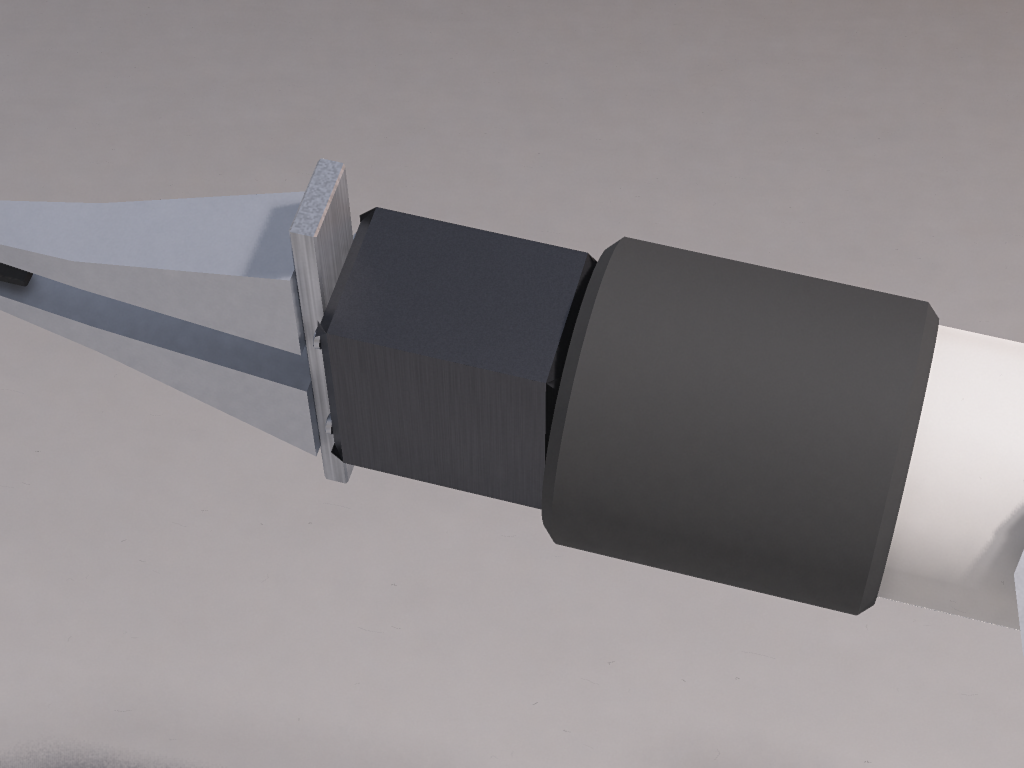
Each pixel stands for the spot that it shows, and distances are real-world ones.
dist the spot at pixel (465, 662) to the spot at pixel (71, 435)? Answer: 296 mm
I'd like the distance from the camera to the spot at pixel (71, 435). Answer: 1040 mm
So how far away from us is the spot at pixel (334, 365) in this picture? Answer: 473 mm
